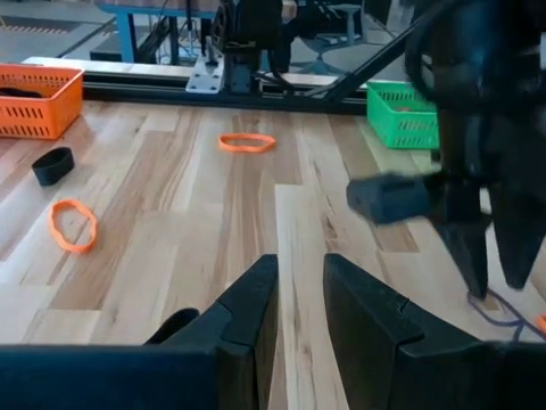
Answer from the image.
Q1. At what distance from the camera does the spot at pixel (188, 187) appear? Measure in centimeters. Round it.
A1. approximately 39cm

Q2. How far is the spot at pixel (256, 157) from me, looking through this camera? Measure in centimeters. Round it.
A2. approximately 45cm

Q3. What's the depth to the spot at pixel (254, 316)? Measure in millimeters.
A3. approximately 67mm

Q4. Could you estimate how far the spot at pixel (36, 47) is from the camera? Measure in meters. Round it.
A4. approximately 3.43m

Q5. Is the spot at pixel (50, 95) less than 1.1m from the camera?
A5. yes

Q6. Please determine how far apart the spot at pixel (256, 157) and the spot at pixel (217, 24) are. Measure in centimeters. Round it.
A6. approximately 23cm

